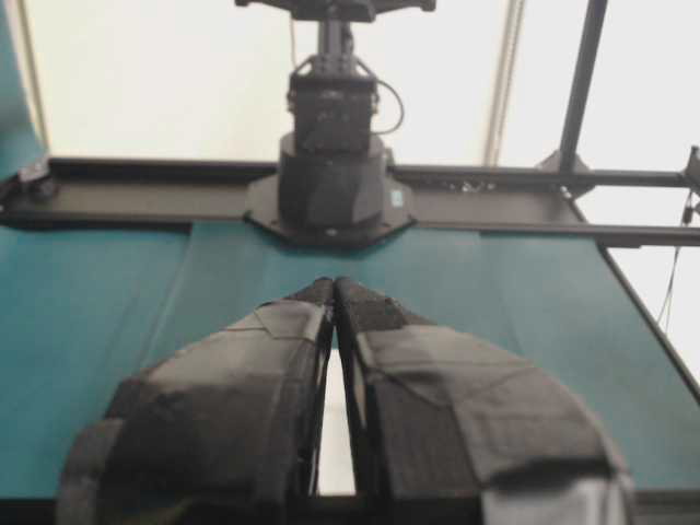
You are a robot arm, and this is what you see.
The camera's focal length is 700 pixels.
[request] How far into the scene is pixel <422, 109>, counting from the camera?
[reply] 1.425 m
[request] So how far away from us is pixel <21, 258> in this picture?
[reply] 0.776 m
[request] Straight-line distance, pixel <637, 89> to pixel <100, 334>?
[reply] 1.170 m
[request] Give the depth of pixel <301, 267> relative to the camera.
[reply] 0.768 m
[request] How far is pixel <301, 267> located from pixel <599, 71>?
[reply] 0.901 m
[request] By how much does the camera's distance to pixel <599, 71> exceed its distance to pixel <316, 82>?
[reply] 0.630 m
